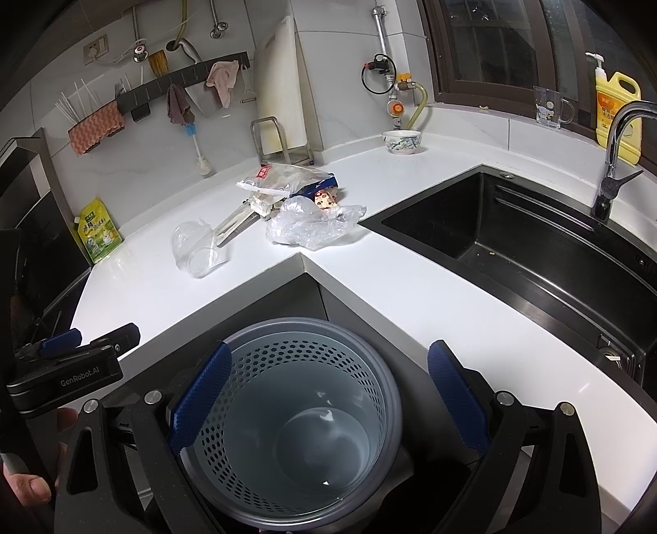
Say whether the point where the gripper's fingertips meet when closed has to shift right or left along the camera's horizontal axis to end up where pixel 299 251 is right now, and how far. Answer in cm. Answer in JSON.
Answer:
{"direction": "left", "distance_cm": 4.2}

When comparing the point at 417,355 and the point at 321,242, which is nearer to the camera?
the point at 417,355

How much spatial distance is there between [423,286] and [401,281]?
2.4 cm

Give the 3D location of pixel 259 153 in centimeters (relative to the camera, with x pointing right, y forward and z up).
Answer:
(-23.7, 75.2, 42.6)

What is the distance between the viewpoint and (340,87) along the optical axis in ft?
1.80

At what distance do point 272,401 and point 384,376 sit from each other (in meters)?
0.25

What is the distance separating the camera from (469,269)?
0.816 ft

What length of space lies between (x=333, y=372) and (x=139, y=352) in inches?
11.08

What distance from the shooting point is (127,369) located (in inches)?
9.56

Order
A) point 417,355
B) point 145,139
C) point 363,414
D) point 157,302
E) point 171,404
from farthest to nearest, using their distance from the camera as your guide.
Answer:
point 145,139 → point 363,414 → point 157,302 → point 417,355 → point 171,404

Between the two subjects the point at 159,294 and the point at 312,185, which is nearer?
the point at 159,294

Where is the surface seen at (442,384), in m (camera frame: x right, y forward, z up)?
(0.047, 0.093, -0.044)

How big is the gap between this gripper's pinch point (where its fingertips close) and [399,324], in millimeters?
105

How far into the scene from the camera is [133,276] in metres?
0.39

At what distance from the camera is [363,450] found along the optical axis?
1.303ft

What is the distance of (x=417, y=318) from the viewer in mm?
216

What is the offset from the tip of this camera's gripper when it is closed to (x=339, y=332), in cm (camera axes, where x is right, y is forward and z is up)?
(1.0, 17.3, -2.6)

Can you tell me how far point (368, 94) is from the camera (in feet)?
1.98

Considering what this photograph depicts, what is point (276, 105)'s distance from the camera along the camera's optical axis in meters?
0.55

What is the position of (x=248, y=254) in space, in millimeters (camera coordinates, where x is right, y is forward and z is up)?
(-119, 354, 38)

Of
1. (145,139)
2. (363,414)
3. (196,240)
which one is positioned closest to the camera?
(196,240)

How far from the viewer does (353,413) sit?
1.419 feet

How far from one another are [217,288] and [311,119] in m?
0.53

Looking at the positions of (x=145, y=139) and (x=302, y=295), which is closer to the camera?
(x=302, y=295)

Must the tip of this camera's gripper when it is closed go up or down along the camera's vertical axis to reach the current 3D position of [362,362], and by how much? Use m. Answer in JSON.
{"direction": "down", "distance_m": 0.061}

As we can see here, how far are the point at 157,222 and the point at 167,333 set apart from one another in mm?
529

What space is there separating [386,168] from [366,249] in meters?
0.34
